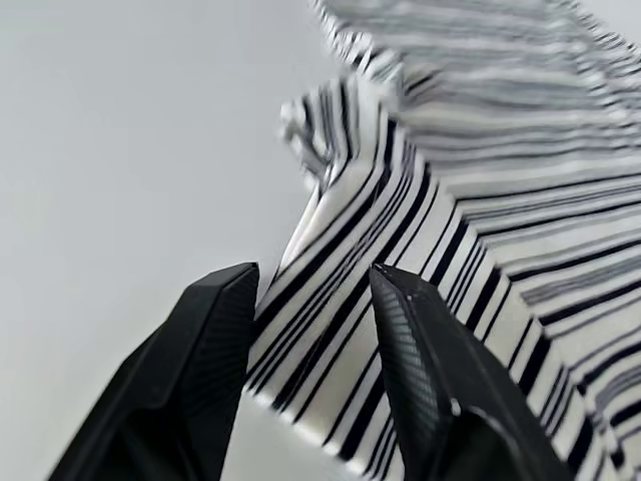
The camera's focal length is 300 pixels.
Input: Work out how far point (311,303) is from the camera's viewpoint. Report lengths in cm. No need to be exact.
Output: About 11 cm from the camera.
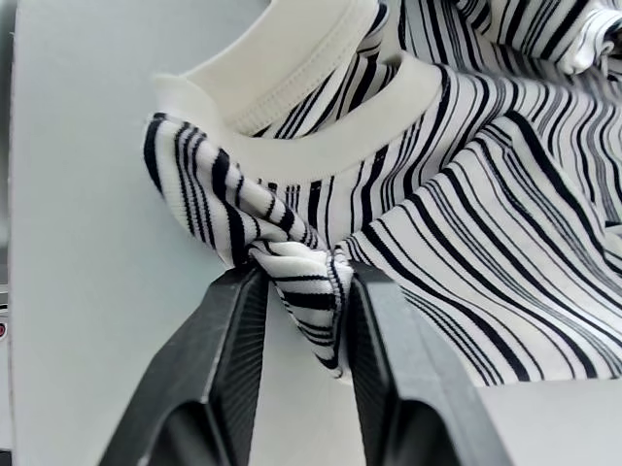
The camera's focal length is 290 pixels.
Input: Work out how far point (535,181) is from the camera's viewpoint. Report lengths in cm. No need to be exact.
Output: About 13 cm from the camera.
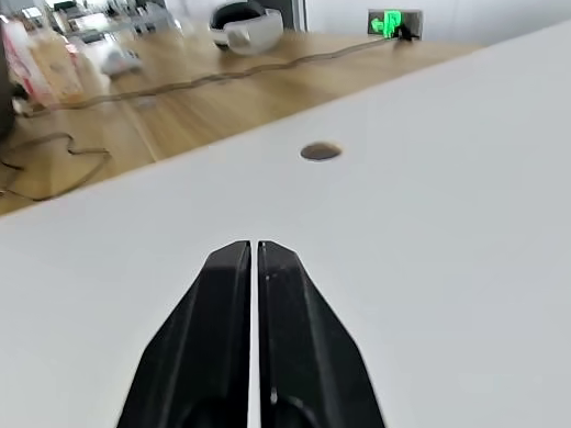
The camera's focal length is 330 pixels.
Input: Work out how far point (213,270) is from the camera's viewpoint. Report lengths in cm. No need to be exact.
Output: About 8 cm from the camera.
